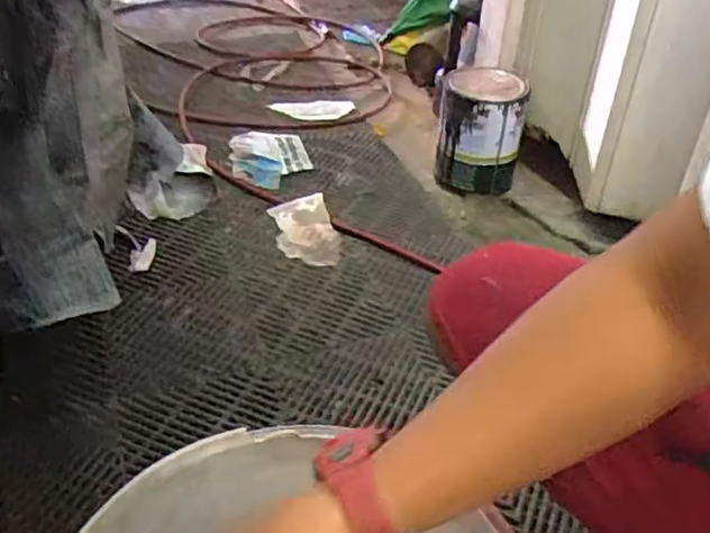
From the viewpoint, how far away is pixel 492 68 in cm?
138.0

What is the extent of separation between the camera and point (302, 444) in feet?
1.720

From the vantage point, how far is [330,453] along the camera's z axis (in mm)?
427

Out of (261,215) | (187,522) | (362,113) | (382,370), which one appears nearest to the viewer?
(187,522)

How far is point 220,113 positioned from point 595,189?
82.5 centimetres

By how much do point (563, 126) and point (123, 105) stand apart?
0.881m

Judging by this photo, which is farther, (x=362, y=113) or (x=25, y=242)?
(x=362, y=113)

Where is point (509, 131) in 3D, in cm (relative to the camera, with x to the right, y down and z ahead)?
(28.9, -25.4, 130.9)

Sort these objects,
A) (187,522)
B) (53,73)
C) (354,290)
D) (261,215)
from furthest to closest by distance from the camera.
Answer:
(261,215)
(354,290)
(53,73)
(187,522)

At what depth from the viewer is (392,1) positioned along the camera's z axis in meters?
2.219

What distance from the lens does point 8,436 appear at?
849 mm

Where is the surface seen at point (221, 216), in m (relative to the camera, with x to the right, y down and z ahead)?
(-0.230, -0.087, 1.246)

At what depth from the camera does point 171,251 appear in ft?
3.805

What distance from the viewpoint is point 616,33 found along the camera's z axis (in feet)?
3.859

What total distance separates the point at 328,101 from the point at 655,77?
78.7cm

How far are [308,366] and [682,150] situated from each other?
27.52 inches

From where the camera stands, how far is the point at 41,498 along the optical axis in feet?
2.651

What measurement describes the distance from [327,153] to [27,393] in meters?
0.736

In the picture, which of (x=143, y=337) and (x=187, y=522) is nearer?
(x=187, y=522)

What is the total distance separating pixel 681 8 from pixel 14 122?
872mm

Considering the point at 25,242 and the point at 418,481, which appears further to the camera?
the point at 25,242

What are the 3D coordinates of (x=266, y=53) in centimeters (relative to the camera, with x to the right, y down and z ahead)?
(-22.3, -54.1, 181.5)

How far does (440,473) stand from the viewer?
0.392 m
